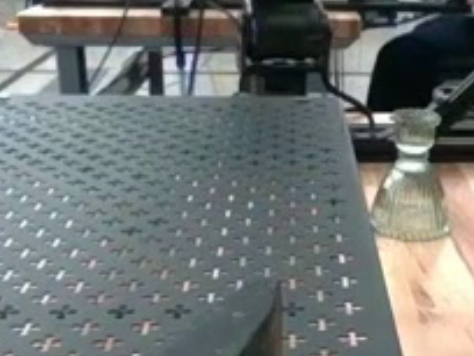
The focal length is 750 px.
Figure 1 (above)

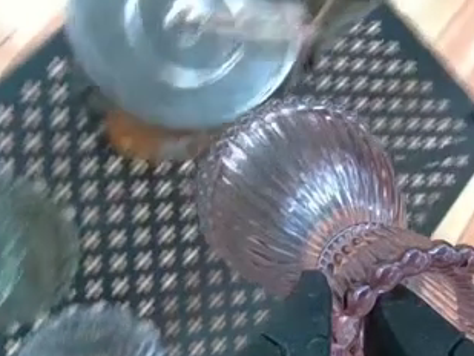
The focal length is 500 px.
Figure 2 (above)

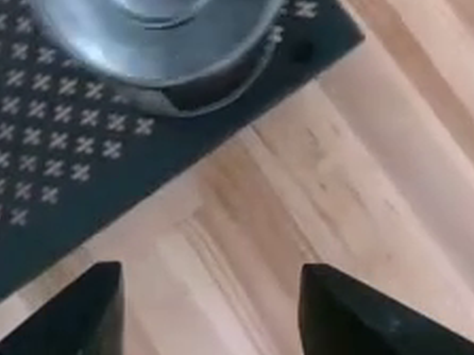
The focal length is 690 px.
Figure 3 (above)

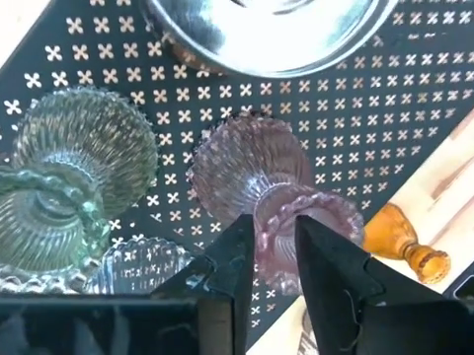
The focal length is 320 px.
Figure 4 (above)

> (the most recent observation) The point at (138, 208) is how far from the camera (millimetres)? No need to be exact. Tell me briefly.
That's 182 mm.
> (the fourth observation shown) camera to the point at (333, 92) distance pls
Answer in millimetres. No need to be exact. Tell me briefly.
Maybe 184 mm.
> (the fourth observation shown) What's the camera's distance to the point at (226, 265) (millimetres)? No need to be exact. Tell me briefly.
I'd estimate 71 mm.
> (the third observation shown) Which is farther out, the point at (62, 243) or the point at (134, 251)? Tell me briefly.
I'd go with the point at (134, 251).
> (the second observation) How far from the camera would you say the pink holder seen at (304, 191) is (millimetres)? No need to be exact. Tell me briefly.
Somewhere near 134 mm.
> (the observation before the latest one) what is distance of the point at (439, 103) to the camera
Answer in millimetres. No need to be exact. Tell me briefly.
Around 420 mm.
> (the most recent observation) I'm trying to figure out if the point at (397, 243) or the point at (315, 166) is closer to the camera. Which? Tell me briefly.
Pretty sure it's the point at (315, 166).
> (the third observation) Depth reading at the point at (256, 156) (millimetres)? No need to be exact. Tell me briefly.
It's about 419 mm away.
